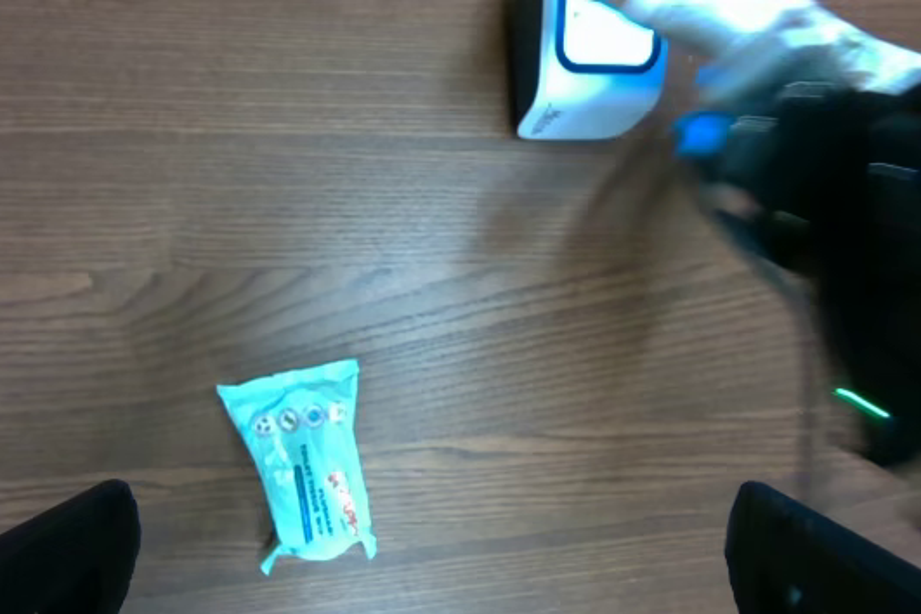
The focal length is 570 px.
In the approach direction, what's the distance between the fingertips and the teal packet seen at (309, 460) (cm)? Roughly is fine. 20 cm.
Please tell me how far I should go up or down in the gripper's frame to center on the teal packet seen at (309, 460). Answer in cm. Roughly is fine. Down by 16 cm.
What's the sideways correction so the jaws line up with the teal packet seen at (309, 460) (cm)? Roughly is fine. Left by 7 cm.
